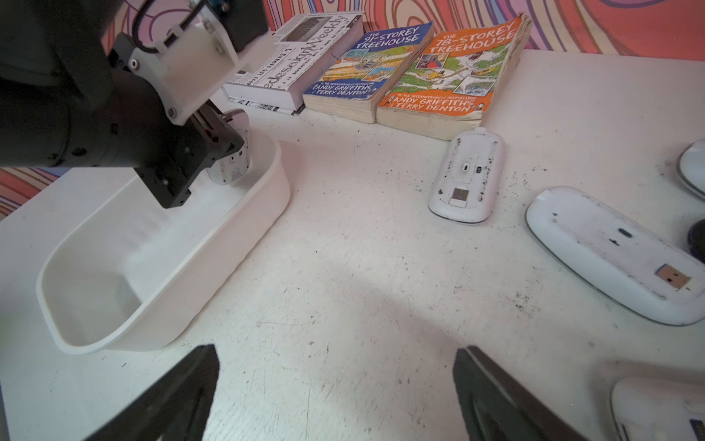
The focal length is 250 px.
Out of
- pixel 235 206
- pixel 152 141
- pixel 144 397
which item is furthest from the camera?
pixel 235 206

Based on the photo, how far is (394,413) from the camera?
17.6 centimetres

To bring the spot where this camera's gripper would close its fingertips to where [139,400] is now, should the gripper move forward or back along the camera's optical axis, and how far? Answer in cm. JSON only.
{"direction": "back", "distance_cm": 2.4}

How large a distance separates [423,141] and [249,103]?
1.094ft

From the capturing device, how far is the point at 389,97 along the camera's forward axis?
1.101 ft

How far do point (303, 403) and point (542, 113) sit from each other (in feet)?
1.269

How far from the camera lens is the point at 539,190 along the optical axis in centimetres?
24.5

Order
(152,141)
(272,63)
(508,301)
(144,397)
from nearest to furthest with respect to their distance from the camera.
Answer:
(144,397)
(152,141)
(508,301)
(272,63)

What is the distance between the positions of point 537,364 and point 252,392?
0.709ft

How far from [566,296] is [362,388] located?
0.172m

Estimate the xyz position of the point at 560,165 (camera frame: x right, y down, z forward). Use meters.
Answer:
(0.228, -0.052, 0.255)

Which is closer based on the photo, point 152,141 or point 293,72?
point 152,141

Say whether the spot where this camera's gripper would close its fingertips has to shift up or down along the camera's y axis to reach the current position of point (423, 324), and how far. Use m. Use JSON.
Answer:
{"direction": "down", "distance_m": 0.030}

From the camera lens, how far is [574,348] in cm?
17.4

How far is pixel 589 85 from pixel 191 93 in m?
0.441

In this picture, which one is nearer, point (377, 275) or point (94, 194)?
point (377, 275)

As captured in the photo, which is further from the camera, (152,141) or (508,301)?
(508,301)

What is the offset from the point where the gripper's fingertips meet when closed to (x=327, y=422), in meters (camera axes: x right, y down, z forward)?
(-0.010, 0.088, 0.086)

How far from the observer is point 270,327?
22.8cm

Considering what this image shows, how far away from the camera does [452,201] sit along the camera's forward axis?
0.235 meters

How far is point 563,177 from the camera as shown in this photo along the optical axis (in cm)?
24.7

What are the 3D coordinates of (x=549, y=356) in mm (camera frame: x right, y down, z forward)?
(148, 90, 174)

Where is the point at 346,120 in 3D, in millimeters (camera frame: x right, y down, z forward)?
(9, -140, 374)

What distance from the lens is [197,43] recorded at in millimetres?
172

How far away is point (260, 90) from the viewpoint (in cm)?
42.2

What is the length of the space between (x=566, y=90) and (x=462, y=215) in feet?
0.773

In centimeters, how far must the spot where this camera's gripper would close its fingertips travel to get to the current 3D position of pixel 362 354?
11.8
